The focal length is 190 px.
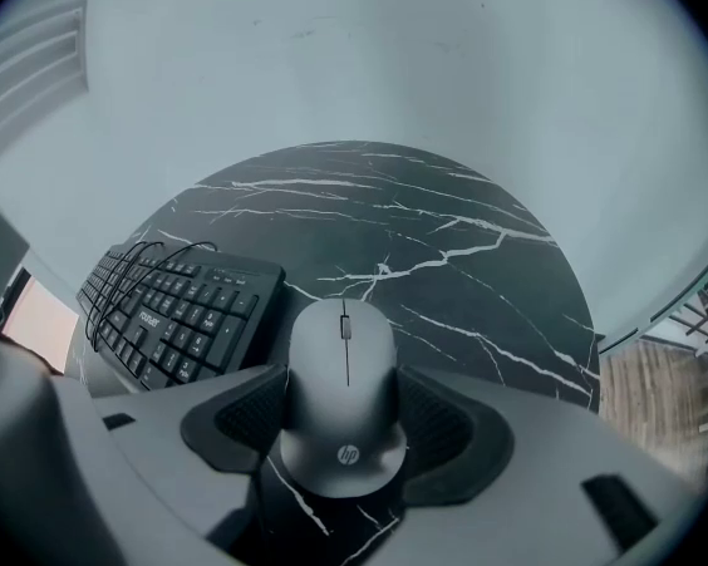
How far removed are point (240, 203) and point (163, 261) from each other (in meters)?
0.157

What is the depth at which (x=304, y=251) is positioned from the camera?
18.8 centimetres

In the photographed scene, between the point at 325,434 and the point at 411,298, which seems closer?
the point at 325,434

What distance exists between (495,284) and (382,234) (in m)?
0.120

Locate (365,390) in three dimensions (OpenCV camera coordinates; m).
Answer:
(0.006, 0.050, 0.082)

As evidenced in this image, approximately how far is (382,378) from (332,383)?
0.024 metres

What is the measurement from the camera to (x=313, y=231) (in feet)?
0.678

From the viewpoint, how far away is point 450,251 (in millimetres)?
177

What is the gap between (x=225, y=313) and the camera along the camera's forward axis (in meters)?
0.119

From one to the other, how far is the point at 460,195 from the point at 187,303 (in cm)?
34.0

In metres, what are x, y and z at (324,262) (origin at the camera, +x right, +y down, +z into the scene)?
(-0.028, -0.019, 0.177)

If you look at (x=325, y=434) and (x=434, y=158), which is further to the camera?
(x=434, y=158)

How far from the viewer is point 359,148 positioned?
36.8 cm

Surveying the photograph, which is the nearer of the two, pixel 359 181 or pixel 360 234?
pixel 360 234

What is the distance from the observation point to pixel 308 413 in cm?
7.8

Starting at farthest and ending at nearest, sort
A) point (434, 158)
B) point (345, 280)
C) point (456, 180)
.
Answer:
point (434, 158), point (456, 180), point (345, 280)

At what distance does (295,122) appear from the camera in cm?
39.9

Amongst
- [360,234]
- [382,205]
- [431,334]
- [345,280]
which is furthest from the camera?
[382,205]

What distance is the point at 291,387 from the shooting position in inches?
3.36

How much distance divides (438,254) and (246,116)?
655 millimetres

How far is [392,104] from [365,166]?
197 mm

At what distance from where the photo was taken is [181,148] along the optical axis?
51.1cm

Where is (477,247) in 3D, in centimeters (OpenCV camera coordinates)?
(12.9, -3.5, 17.8)
